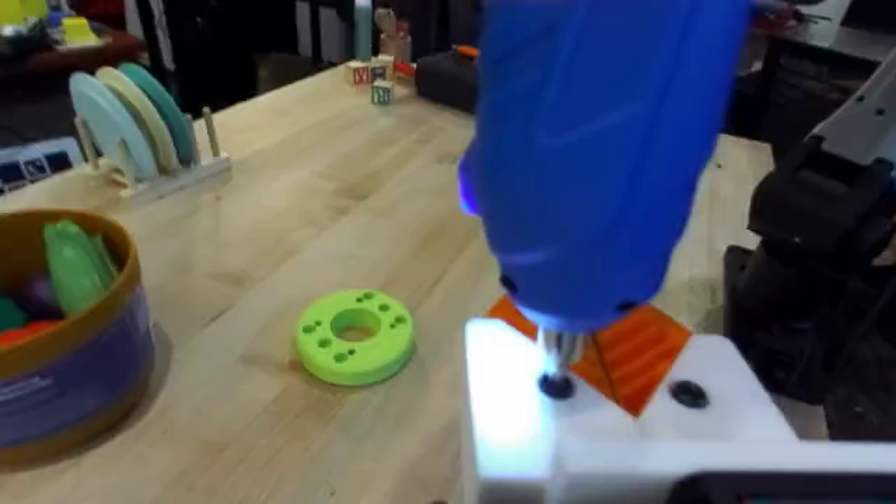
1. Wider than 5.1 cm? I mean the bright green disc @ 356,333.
yep
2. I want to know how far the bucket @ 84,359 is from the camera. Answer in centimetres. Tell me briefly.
It's about 27.4 cm away.
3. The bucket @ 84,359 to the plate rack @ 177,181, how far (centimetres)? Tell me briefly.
It's about 32.8 cm.
